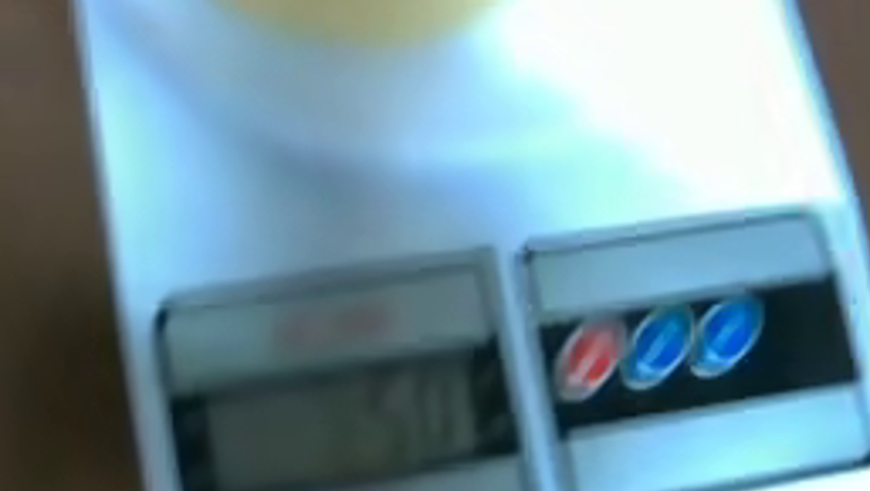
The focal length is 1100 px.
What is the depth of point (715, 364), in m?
0.222
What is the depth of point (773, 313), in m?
0.225
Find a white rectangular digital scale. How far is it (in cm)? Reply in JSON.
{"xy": [245, 174], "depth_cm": 22.2}
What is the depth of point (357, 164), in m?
0.223
